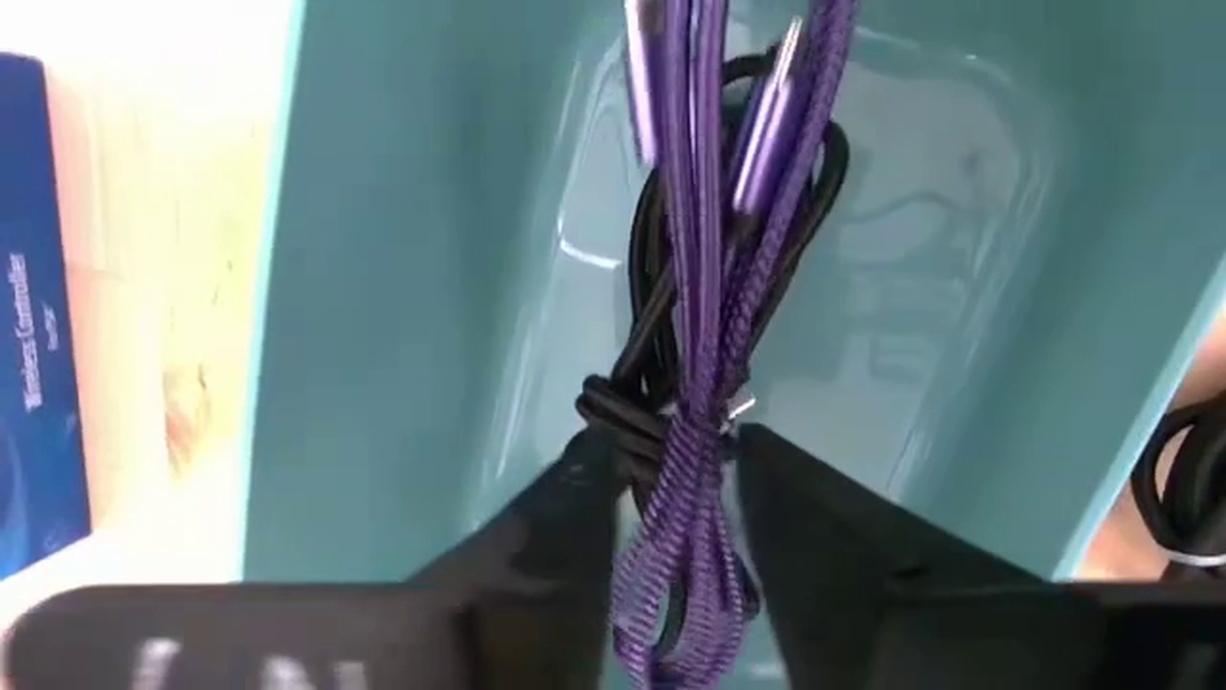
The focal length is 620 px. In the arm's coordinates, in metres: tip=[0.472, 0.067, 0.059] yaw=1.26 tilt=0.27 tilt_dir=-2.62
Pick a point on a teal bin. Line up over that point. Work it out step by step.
Teal bin: pixel (972, 355)
Where the gripper would land: (676, 457)
Offset right in the image ≈ 0.067 m
Offset up in the image ≈ 0.009 m
Image right, in the arm's axes = (cos(yaw), sin(yaw)) = (cos(1.26), sin(1.26)) = (0.306, 0.952)
Image up, in the arm's axes = (-sin(yaw), cos(yaw)) = (-0.952, 0.306)
Move = offset right × image right + offset up × image up = 0.067 × (0.306, 0.952) + 0.009 × (-0.952, 0.306) = (0.012, 0.067) m
New position = tip + move = (0.472, 0.067) + (0.012, 0.067) = (0.484, 0.134) m
Distance to move = √(0.012² + 0.067²) = 0.068 m
Lined up before the move (within 0.02 m)? 0.068 ≥ 0.02, so no
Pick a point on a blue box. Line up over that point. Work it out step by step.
Blue box: pixel (45, 495)
Where the gripper would land: (676, 457)
Offset right in the image ≈ -0.232 m
Offset up in the image ≈ -0.048 m
Image right, in the arm's axes = (cos(yaw), sin(yaw)) = (cos(1.26), sin(1.26)) = (0.306, 0.952)
Image up, in the arm's axes = (-sin(yaw), cos(yaw)) = (-0.952, 0.306)
Move = offset right × image right + offset up × image up = -0.232 × (0.306, 0.952) + (-0.048) × (-0.952, 0.306) = (-0.025, -0.236) m
New position = tip + move = (0.472, 0.067) + (-0.025, -0.236) = (0.447, -0.169) m
Distance to move = √((-0.025)² + (-0.236)²) = 0.237 m
Lined up before the move (within 0.02 m)? 0.237 ≥ 0.02, so no
